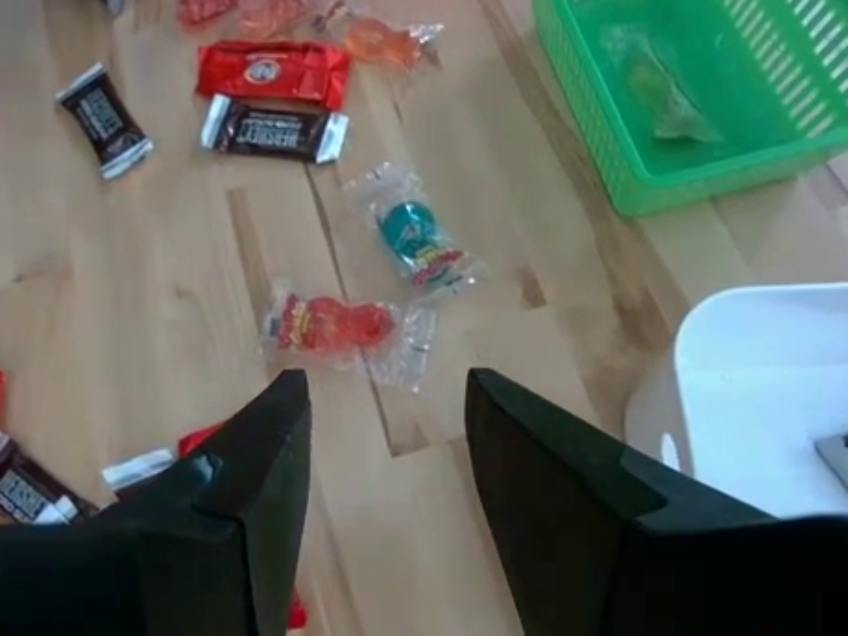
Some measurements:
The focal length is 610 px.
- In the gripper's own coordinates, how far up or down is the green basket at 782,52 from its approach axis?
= Up: 2.6 inches
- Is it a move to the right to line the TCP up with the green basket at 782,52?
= Yep
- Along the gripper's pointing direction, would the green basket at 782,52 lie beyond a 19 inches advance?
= Nope
